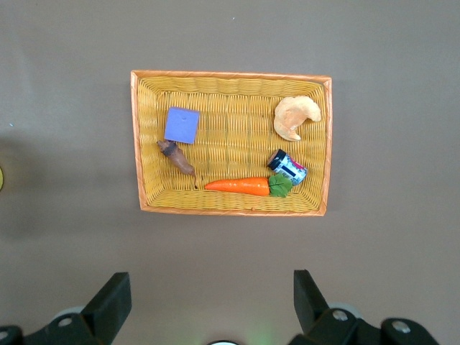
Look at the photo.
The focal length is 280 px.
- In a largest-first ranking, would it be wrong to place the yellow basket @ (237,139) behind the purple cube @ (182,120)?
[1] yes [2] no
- [1] yes
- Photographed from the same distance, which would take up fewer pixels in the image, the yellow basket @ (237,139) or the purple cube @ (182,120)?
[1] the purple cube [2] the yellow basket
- [1] the purple cube
